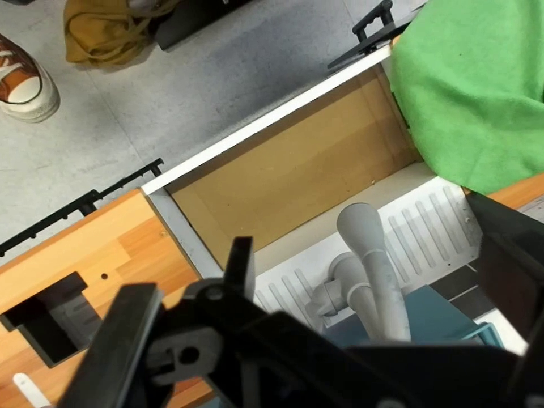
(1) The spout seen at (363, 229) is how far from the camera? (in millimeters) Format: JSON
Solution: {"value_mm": 332}
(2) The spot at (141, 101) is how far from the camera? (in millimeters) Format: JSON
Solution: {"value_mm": 1023}
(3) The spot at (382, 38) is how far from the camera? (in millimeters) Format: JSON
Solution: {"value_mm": 510}
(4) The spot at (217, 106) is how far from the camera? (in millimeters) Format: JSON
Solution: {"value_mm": 1020}
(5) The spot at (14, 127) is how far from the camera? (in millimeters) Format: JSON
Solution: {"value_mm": 1043}
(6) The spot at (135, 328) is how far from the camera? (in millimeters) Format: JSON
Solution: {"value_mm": 99}
